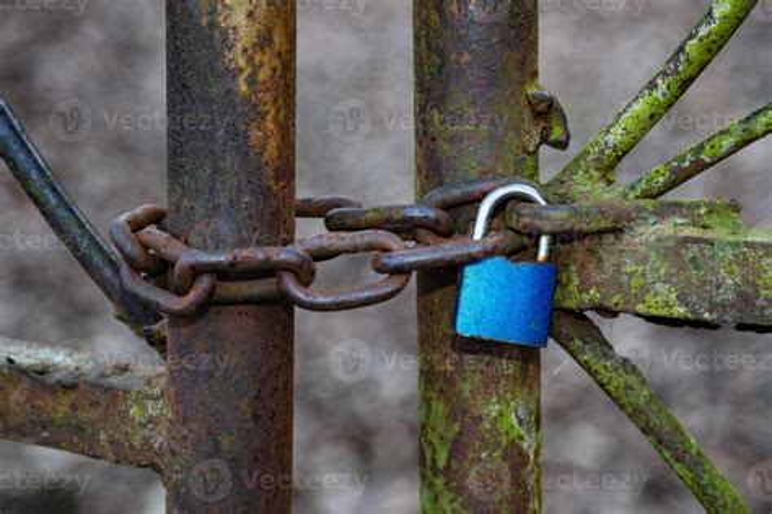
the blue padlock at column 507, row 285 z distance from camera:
88.4 cm
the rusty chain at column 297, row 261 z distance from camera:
85.5 cm
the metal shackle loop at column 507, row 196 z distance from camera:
88.6 cm
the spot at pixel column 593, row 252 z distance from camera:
89.2 cm
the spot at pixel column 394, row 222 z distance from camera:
87.2 cm
